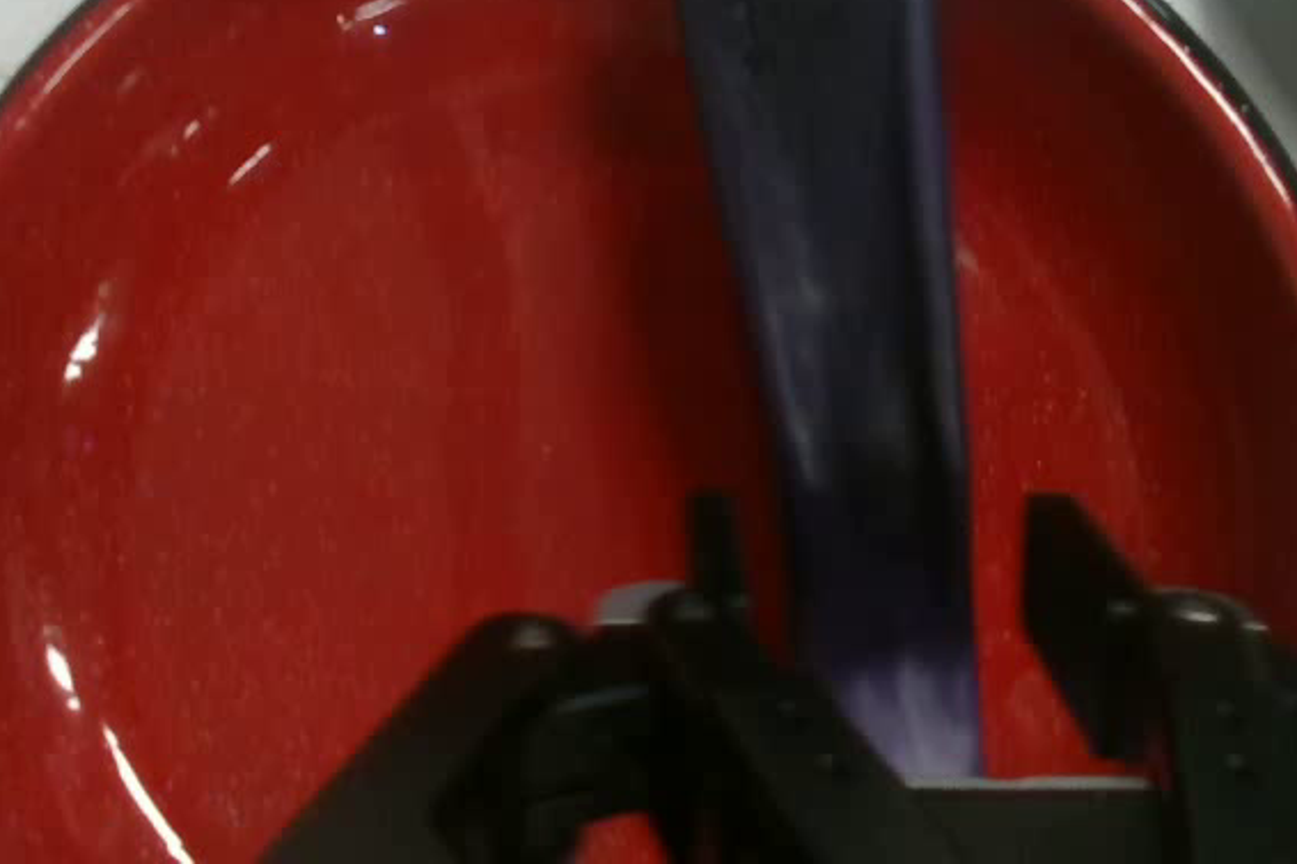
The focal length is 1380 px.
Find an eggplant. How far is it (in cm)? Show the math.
Position in the image: (821, 223)
Edge pixels: (745, 282), (954, 254)
Size in the image = √((954 − 745)² + (282 − 254)²) = 211 px
Physical size ≈ 3.1 cm
Depth = focal length × physical size / size in the image = 1380 × 3.1 / 211 = 20.3 cm
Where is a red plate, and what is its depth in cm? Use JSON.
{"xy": [331, 360], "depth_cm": 25.9}
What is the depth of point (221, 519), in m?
0.256
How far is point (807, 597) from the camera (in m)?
0.223
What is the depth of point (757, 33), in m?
0.197
